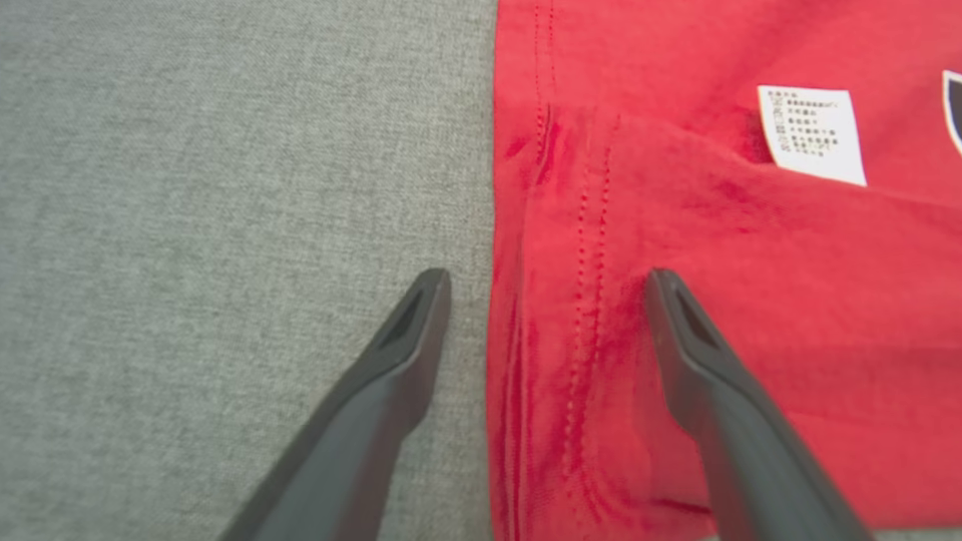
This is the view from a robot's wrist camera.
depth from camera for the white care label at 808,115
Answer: Approximately 5.3 inches.
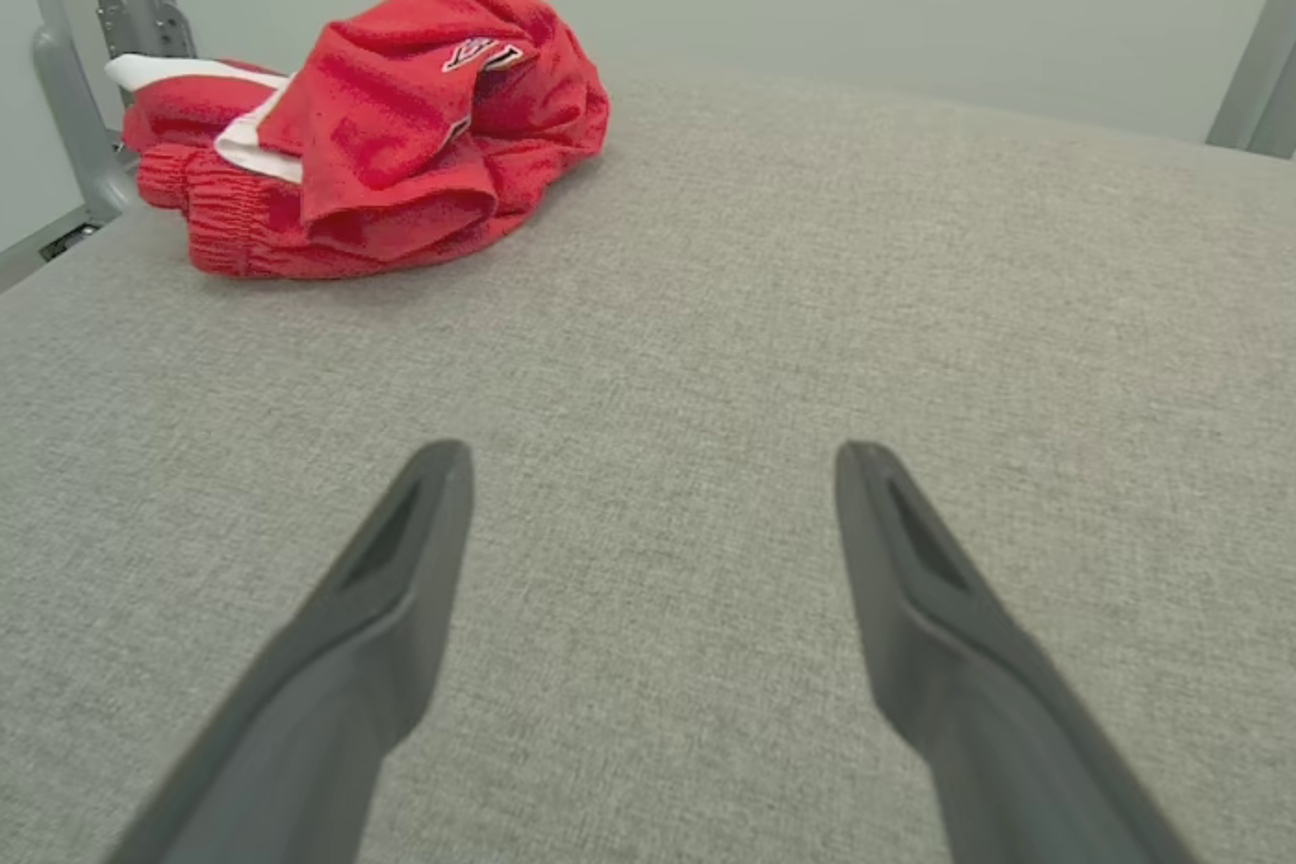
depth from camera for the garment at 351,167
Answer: Approximately 10.4 inches.
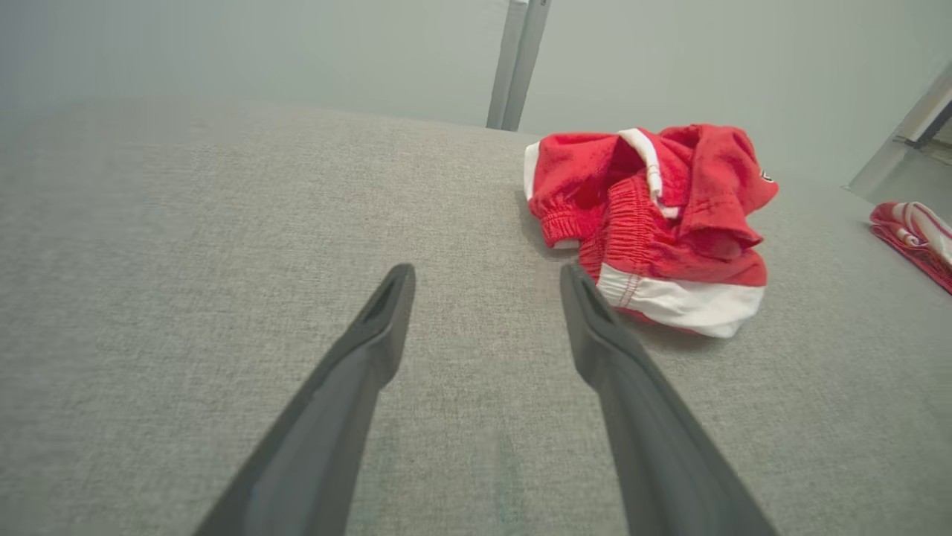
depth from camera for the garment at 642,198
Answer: Approximately 7.5 inches.
